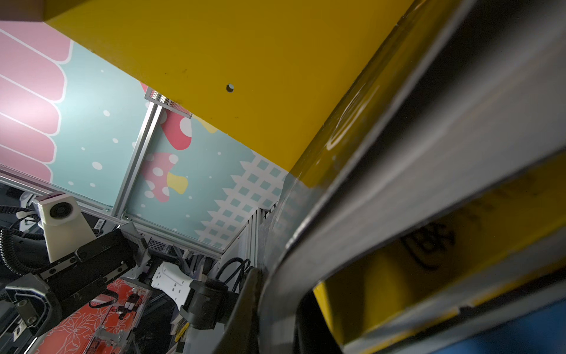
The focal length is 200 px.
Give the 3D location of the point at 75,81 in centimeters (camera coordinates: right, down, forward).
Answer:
(-52.3, -22.4, 47.4)

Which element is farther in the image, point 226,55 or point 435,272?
point 226,55

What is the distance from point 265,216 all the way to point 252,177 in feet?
0.475

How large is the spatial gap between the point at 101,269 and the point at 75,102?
468 mm

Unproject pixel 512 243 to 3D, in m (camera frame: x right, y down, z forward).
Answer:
(0.069, 0.019, 0.062)

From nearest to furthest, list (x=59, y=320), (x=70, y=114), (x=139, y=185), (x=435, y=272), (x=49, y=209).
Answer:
(x=435, y=272) < (x=59, y=320) < (x=49, y=209) < (x=70, y=114) < (x=139, y=185)

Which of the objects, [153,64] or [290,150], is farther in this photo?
[290,150]

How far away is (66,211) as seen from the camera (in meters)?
0.264

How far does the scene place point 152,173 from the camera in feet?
2.056

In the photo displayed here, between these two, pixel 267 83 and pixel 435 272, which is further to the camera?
pixel 267 83

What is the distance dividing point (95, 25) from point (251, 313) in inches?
7.75

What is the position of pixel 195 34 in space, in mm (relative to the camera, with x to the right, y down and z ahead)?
(-64, -97, 139)

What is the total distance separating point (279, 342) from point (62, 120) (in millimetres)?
779

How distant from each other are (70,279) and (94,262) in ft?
0.089

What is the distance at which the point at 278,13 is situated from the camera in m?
0.136

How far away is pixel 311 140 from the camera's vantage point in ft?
0.620

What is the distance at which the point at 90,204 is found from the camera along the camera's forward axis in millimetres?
657

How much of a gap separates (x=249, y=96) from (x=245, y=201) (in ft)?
1.915

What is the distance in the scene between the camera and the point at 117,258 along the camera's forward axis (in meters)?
0.305

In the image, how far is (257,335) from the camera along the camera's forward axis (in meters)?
0.070

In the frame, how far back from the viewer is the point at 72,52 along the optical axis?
442mm

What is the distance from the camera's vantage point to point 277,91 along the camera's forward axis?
0.164 metres

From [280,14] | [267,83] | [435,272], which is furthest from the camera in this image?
[267,83]
